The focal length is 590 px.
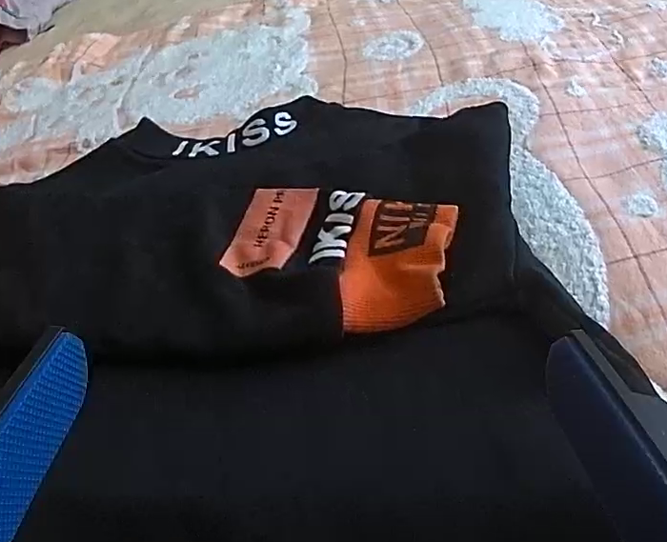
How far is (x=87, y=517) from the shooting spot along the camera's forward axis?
0.208 metres

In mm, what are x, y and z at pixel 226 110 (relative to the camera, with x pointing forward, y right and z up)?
(480, -92, 135)

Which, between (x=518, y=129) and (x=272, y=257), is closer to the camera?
(x=272, y=257)

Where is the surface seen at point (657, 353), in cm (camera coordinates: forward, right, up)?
(23.4, 14.5, -4.2)

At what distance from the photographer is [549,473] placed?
19.5 centimetres

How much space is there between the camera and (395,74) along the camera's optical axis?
0.474 metres

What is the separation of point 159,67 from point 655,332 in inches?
21.03

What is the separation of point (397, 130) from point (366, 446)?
9.39 inches

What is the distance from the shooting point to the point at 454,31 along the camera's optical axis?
0.521 m

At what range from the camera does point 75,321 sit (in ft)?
0.932

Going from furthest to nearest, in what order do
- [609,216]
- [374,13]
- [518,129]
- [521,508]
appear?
[374,13]
[518,129]
[609,216]
[521,508]

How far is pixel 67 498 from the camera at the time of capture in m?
0.213

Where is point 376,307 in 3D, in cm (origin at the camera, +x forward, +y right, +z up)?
(26.6, 2.0, -1.7)

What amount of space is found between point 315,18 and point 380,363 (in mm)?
477

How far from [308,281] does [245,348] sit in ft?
0.143

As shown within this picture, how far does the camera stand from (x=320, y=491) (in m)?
0.205

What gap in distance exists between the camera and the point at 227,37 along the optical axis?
60.5 cm

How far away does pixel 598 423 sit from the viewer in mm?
92

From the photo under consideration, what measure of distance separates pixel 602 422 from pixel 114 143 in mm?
408

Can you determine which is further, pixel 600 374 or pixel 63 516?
pixel 63 516

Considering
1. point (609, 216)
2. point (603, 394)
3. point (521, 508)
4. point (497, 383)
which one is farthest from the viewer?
point (609, 216)

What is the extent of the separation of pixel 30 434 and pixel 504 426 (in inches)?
6.98
